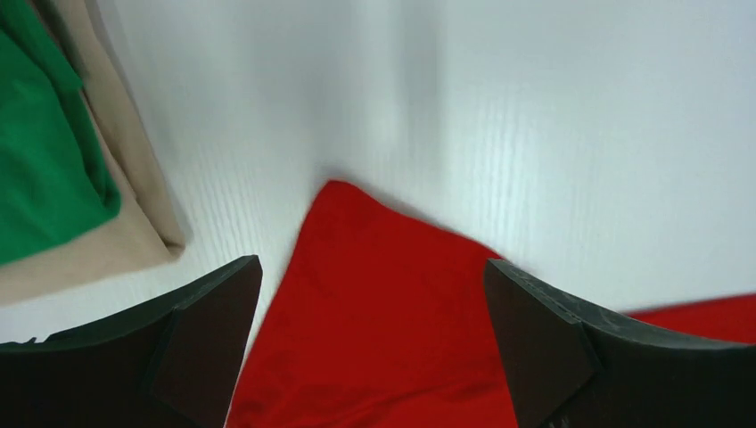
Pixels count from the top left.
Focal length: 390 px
distance, fingertips to the cloth at (61, 200) = 0.140 m
